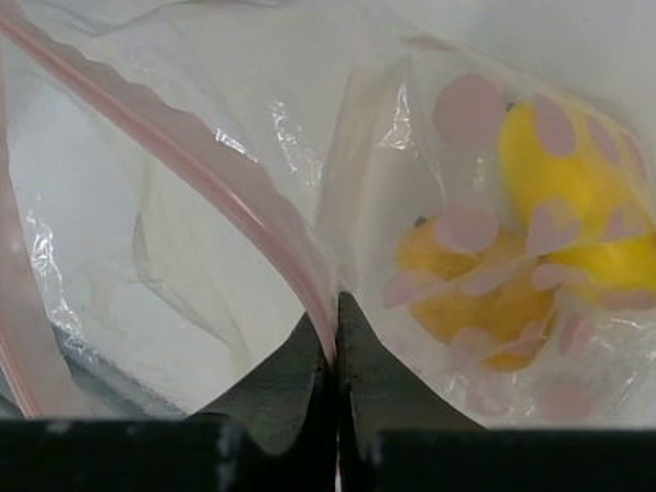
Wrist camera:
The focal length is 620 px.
Operator: which one closer to camera, pixel column 195, row 321 or pixel column 462, row 160?
Robot: It looks like pixel column 462, row 160 is nearer.
Operator: Not the pixel distance, the real one: how far is pixel column 462, row 160 from pixel column 244, row 62?
Robot: Somewhere around 173 millimetres.
Operator: How far off is pixel column 400, row 404 from whoever took this picture?
Robot: Depth: 87 millimetres.
Operator: What's the depth to pixel column 244, row 62?
Robot: 432 millimetres from the camera.
Operator: From where this photo was taken, how far away is pixel column 531, row 242?
Robot: About 318 millimetres from the camera.
Operator: How far from the camera would you say pixel column 448, row 290 is?
Robot: 332 millimetres.
